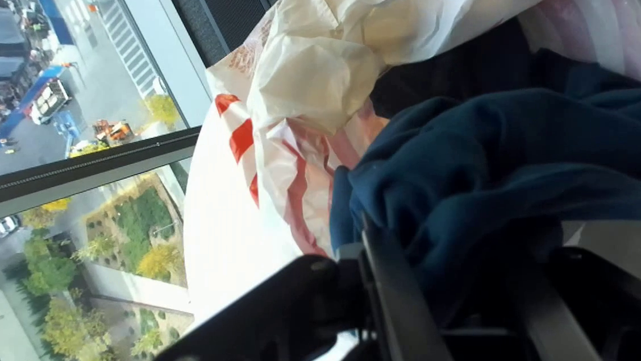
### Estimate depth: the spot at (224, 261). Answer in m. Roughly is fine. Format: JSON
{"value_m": 0.6}

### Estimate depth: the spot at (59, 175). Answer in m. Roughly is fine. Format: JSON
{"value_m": 1.1}

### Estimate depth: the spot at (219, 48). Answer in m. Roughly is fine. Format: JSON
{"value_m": 1.5}

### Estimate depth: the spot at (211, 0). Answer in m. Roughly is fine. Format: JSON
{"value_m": 1.5}

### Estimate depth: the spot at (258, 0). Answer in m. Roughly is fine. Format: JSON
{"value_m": 1.4}

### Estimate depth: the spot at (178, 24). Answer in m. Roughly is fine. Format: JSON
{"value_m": 1.6}

